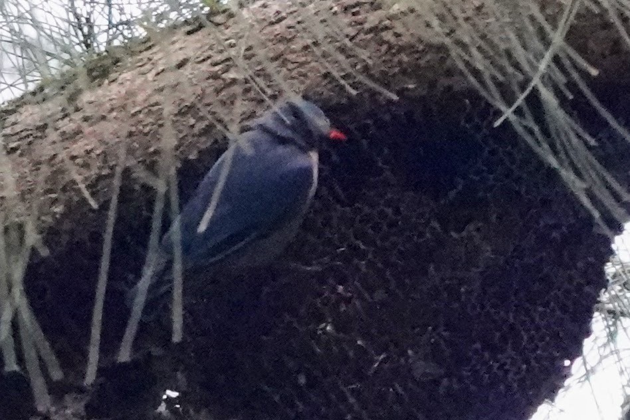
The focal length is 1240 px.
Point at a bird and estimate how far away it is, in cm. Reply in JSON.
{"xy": [250, 196], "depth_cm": 76.8}
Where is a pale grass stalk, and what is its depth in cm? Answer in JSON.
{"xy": [104, 273], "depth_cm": 61.0}
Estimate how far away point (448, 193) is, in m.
0.785
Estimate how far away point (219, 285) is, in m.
0.776
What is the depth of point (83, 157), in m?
0.727
